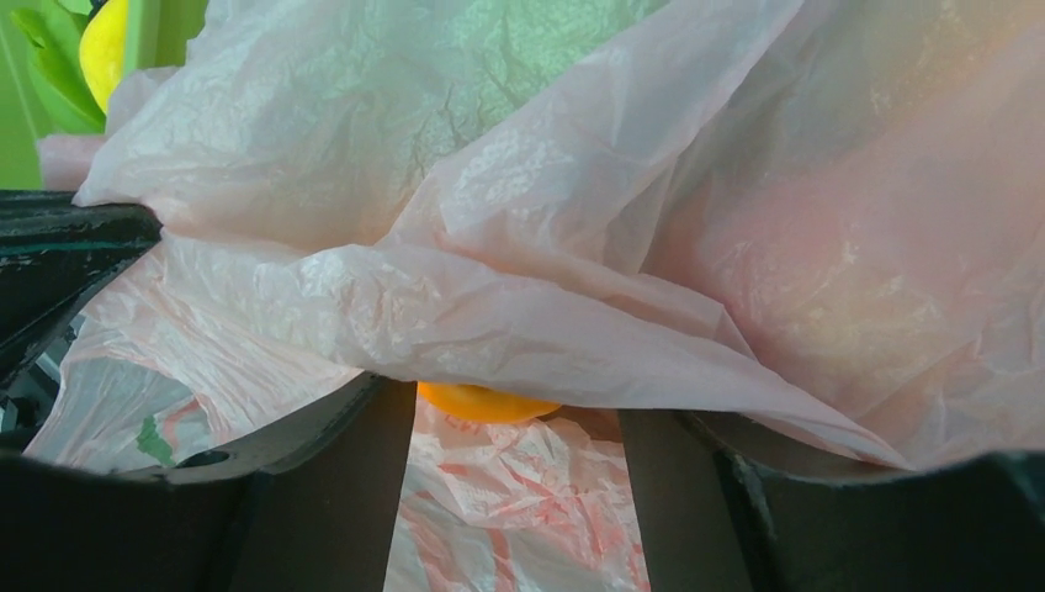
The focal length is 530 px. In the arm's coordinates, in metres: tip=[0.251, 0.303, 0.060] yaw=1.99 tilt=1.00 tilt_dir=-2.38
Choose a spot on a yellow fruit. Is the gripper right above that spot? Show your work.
Yellow fruit: pixel (102, 37)
Spot straight below the gripper: (515, 359)
Error right in the picture ≈ -0.182 m
Error up in the picture ≈ 0.127 m
Picture right, in the arm's axes = (cos(yaw), sin(yaw)) = (cos(1.99), sin(1.99)) = (-0.407, 0.913)
Picture up, in the arm's axes = (-sin(yaw), cos(yaw)) = (-0.913, -0.407)
Move = error right * picture right + error up * picture up = -0.182 * (-0.407, 0.913) + 0.127 * (-0.913, -0.407) = (-0.042, -0.218) m
Goal = tip + move = (0.251, 0.303) + (-0.042, -0.218) = (0.209, 0.085) m
Distance to move = sqrt((-0.042)^2 + (-0.218)^2) = 0.222 m
Lined up (within 0.02 m)? 0.222 >= 0.02, so no
